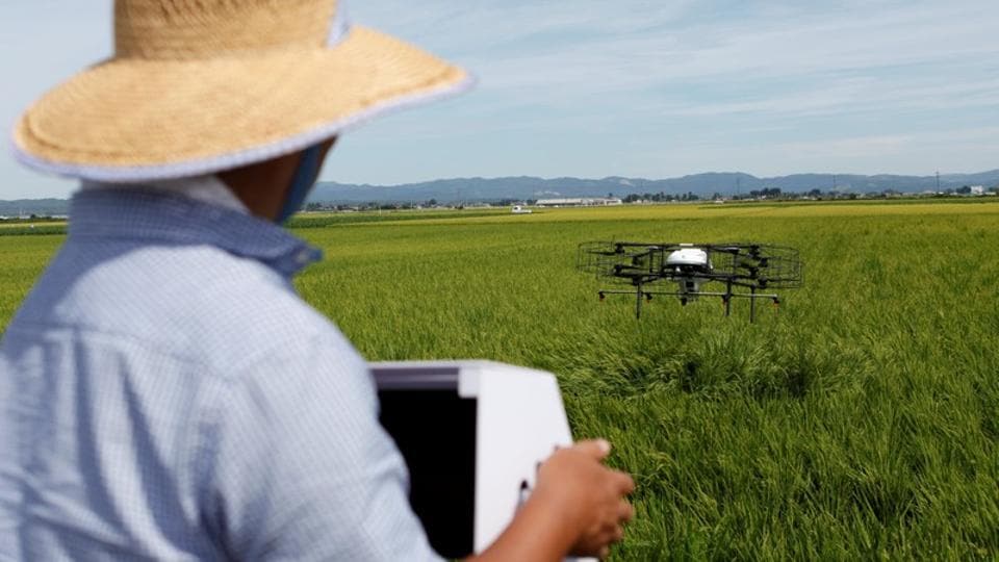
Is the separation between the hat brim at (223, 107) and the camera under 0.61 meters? no
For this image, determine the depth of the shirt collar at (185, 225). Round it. about 1.4 meters
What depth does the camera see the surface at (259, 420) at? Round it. about 1.4 meters
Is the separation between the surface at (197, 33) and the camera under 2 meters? yes
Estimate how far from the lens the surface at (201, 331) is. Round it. about 1.4 meters
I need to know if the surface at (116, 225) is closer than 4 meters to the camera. yes
